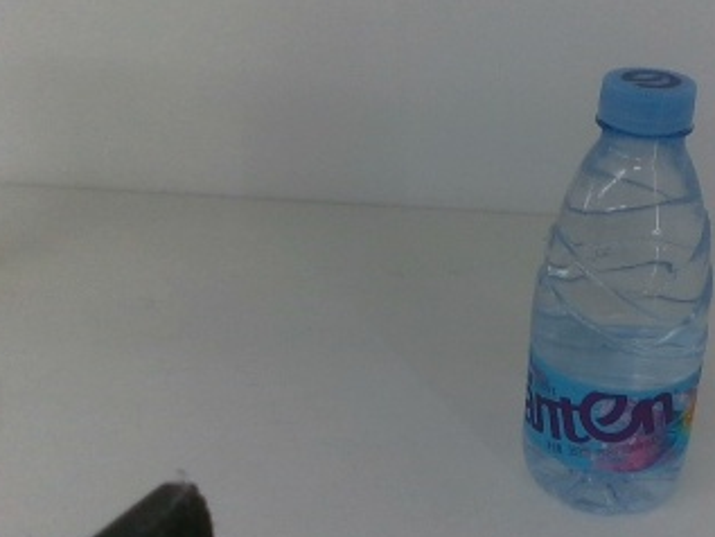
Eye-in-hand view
Query: Please tell me the depth of the surface at <691, 497> as seen from the camera. I need it in centimeters. Leave out the unit.
Result: 39.9
Query: Does the surface at <64, 159> or the surface at <154, 337> sit farther from the camera?
Result: surface at <64, 159>
Query: Give me the depth of the surface at <596, 66>. I need it in centimeters. Leave out the unit.
Result: 59.4
Query: what depth is the surface at <483, 131> at
I need it in centimeters. Leave out the unit.
Result: 62.4
Query: Which is nearer in depth, the surface at <535, 129> or the surface at <673, 323>?
Result: surface at <673, 323>
Query: Tell me how far it is between the surface at <596, 66> and the surface at <154, 337>. I need it in centimeters. Leave out the unit.
Result: 29.5
Query: Judging from the image, how far is the surface at <483, 131> from the surface at <535, 129>, in centimeters? Leave out the unit.
Result: 3.2
